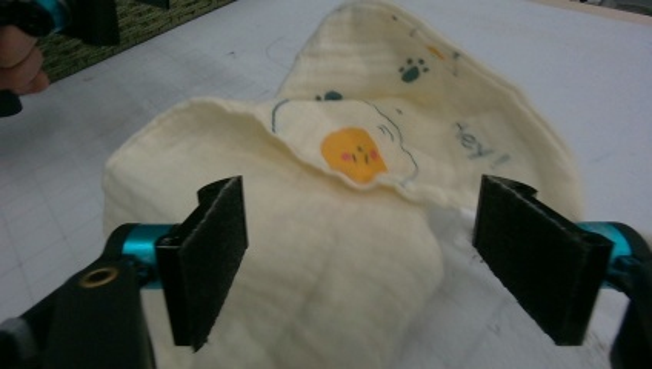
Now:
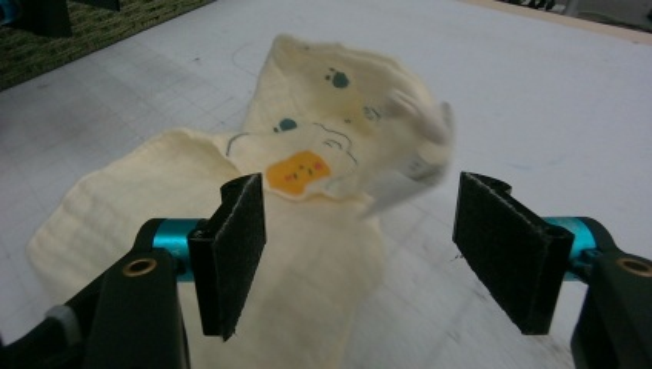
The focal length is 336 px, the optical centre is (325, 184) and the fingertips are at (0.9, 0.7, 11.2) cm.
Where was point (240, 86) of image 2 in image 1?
[275, 79]
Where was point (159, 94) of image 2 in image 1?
[196, 87]
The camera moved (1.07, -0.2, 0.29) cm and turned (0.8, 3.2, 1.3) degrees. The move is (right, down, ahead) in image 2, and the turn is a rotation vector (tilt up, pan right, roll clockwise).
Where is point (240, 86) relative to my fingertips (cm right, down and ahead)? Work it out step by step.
Match in image 1: (275, 79)
Lens distortion: small
Corrected for the turn = (275, 79) rotated by (-0.8, -3.2, -1.3) degrees = (254, 84)
Parallax in x = 254 - 240 = 14 px
Pixels from centre = 254 - 325 = -71 px
Depth = (focal length · move right - pixels from centre · move ahead) / parallax = (336 · 1.07 - (-71) · 0.29) / 14 = (359.52 - (-20.59)) / 14 = 380.11 / 14 = 27.2 cm
Right of the camera = (x - centre x) · depth / focal length = (240 - 325) · 27.2 / 336 = -6.9 cm
Down from the camera = (y - centre y) · depth / focal length = (86 - 184) · 27.2 / 336 = -7.9 cm
Offset = (right, down, depth) - fingertips = (-6.9, -7.9, 27.2) - (0.9, 0.7, 11.2) = (-7.8, -8.6, 16.0) cm
Would the fingertips close on that exact spot? no
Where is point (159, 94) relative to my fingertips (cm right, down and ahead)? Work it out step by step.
Match in image 1: (196, 87)
Lens distortion: small, but the shift is too small to rely on once the turn is undone
Estimated depth ≈ 27.5 cm
Right of the camera ≈ -13.8 cm
Down from the camera ≈ -7.4 cm
Offset = (right, down, depth) - fingertips = (-13.8, -7.4, 27.5) - (0.9, 0.7, 11.2) = (-14.7, -8.1, 16.3) cm
Would the fingertips close on that exact spot? no
